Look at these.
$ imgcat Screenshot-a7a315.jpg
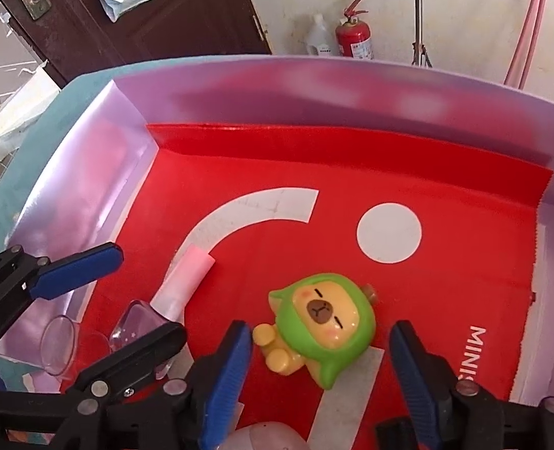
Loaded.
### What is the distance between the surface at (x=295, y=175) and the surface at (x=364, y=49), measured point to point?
Around 104.3cm.

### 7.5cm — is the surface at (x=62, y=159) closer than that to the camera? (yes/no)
No.

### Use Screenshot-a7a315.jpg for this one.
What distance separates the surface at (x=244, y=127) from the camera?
Around 17.1cm.

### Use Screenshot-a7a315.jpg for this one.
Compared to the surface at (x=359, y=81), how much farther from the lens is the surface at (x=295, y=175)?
Around 5.2cm.

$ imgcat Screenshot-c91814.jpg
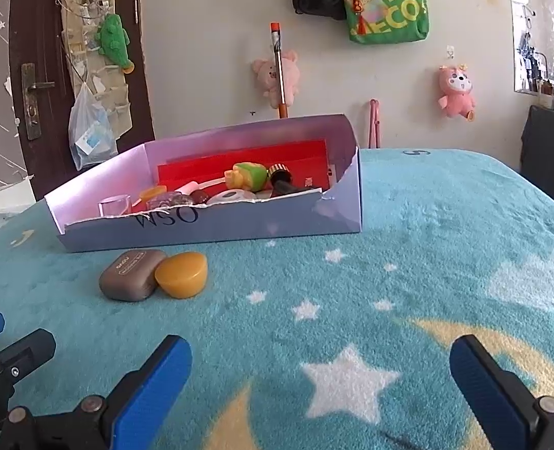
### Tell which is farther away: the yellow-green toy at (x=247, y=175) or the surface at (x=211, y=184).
The surface at (x=211, y=184).

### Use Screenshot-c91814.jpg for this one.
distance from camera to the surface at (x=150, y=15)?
Around 119.2cm.

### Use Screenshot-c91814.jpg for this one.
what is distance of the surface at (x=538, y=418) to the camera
Around 4.4cm.

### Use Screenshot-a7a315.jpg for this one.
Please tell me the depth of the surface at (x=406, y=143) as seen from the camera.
Around 13.6cm.

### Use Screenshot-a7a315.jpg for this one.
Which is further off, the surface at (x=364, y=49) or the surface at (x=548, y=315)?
The surface at (x=364, y=49).

